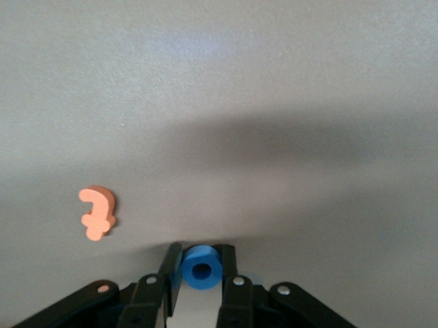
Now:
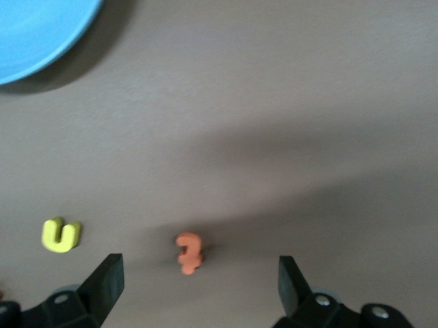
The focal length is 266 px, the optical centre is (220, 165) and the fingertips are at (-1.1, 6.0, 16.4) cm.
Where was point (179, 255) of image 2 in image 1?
[84, 214]
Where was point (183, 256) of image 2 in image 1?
[88, 216]
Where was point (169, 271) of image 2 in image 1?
[71, 230]
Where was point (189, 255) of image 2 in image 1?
[95, 216]
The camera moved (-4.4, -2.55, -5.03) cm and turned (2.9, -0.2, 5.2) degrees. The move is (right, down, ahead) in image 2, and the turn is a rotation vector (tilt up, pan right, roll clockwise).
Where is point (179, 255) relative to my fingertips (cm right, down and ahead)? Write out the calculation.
Match in image 1: (84, 214)
Lens distortion: small
With the camera's turn undone = (84, 214) rotated by (-2.9, 0.2, -5.2) degrees = (89, 240)
Parallax in x = 89 − 179 = -90 px
Pixels from centre = 89 − 220 = -131 px
Depth = (focal length × move right − pixels from centre × move ahead) / parallax = (266 × (-4.4) − (-131) × (-5.03)) / (-90) = (-1170.4 − 658.93) / (-90) = -1829.33 / (-90) = 20.3 cm
Right of the camera = (x − centre x) × depth / focal length = (179 − 220) × 20.3 / 266 = -3.1 cm
Down from the camera = (y − centre y) × depth / focal length = (255 − 165) × 20.3 / 266 = 6.9 cm
From the fingertips = (right, down, depth) − fingertips = (-3.1, 6.9, 20.3) − (-1.1, 6.0, 16.4) = (-2.0, 0.9, 3.9) cm
Would the fingertips close on that exact spot? no
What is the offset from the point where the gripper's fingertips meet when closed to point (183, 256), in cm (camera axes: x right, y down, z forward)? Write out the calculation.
Match in image 1: (88, 216)
Lens distortion: small
With the camera's turn undone = (88, 216) rotated by (-2.9, 0.2, -5.2) degrees = (93, 242)
Parallax in x = 93 − 183 = -90 px
Pixels from centre = 93 − 220 = -127 px
Depth = (focal length × move right − pixels from centre × move ahead) / parallax = (266 × (-4.4) − (-127) × (-5.03)) / (-90) = (-1170.4 − 638.81) / (-90) = -1809.21 / (-90) = 20.1 cm
Right of the camera = (x − centre x) × depth / focal length = (183 − 220) × 20.1 / 266 = -2.8 cm
Down from the camera = (y − centre y) × depth / focal length = (256 − 165) × 20.1 / 266 = 6.9 cm
From the fingertips = (right, down, depth) − fingertips = (-2.8, 6.9, 20.1) − (-1.1, 6.0, 16.4) = (-1.7, 0.9, 3.7) cm
Would the fingertips close on that exact spot? no
